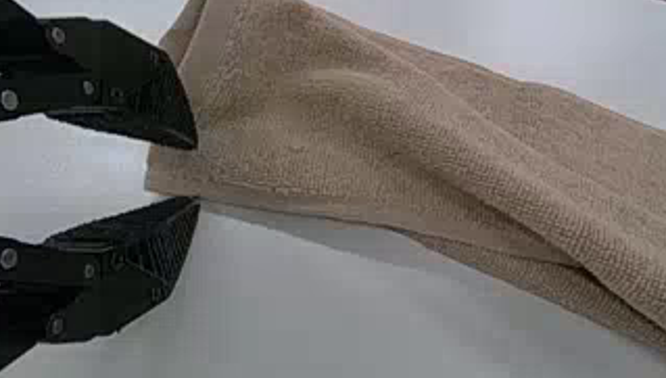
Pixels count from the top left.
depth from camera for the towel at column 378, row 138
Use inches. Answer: It's about 8.5 in away.
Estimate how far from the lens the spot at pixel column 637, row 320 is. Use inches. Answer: It's 7.7 in away.
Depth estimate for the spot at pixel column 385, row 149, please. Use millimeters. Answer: Around 217 mm.
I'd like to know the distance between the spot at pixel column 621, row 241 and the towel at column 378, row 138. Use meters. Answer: 0.117 m or so.
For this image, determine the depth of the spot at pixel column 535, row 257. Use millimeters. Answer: I'd say 206 mm.
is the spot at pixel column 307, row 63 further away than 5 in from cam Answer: Yes
